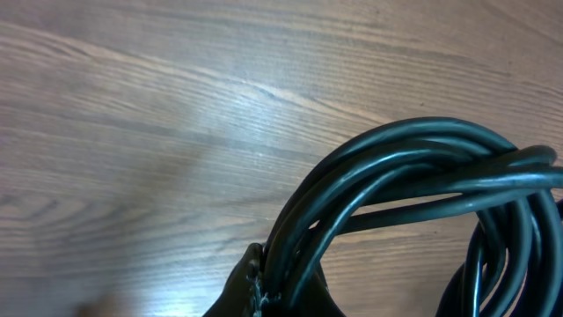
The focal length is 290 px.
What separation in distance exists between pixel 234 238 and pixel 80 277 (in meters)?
0.17

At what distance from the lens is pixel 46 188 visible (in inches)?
11.15

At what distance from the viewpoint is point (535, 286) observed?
89mm

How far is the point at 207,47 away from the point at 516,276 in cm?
32.5

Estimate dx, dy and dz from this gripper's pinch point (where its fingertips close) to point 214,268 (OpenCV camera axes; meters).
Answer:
(-0.081, 0.097, 0.247)

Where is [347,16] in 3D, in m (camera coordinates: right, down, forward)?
(0.084, -0.188, 0.373)

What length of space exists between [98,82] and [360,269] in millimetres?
400

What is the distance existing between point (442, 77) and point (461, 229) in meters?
0.25

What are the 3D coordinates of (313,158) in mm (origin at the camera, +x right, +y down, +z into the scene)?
(40, -2, 372)

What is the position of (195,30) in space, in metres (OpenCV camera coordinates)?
(-0.097, -0.143, 0.317)

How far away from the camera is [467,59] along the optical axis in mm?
444

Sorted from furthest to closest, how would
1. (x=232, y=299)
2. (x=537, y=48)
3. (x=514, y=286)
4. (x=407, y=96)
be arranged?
(x=537, y=48) > (x=407, y=96) > (x=514, y=286) > (x=232, y=299)

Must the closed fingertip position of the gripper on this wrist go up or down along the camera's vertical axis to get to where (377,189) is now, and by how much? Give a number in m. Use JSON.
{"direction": "up", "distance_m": 0.025}

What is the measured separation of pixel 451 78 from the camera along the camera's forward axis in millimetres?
436

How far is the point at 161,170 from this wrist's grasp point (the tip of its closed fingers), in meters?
0.26

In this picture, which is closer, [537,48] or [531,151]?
[531,151]

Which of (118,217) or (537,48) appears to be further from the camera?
(537,48)

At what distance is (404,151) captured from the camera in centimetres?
7.7

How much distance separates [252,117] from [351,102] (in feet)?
0.45

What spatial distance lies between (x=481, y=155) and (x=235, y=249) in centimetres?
31.1

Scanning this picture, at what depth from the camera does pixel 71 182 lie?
290 mm

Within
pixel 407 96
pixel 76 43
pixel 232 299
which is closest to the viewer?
pixel 232 299

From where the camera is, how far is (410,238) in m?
0.43

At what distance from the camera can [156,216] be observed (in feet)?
1.04

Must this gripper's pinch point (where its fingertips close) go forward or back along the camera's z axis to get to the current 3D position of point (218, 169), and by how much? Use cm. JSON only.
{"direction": "forward", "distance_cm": 24.0}

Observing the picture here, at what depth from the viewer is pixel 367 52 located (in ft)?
1.27
